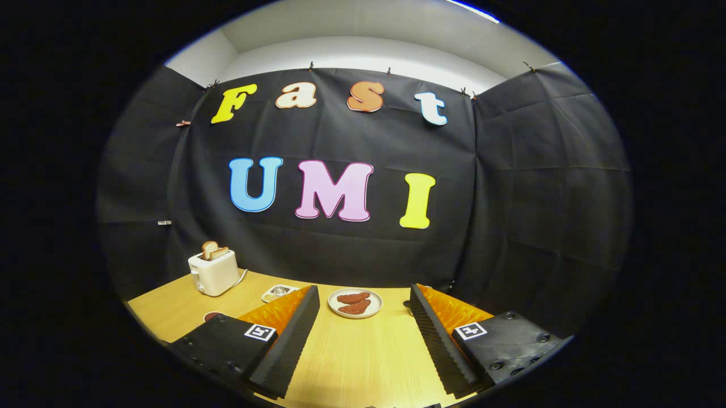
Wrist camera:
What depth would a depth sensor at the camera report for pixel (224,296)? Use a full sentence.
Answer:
From where the picture was taken, pixel (224,296) is about 0.49 meters away.
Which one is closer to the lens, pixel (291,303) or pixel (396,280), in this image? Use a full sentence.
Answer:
Comparing pixel (291,303) and pixel (396,280), the smaller distance from the camera belongs to pixel (291,303).
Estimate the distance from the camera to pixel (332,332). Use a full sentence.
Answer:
The depth at pixel (332,332) is 0.44 meters.
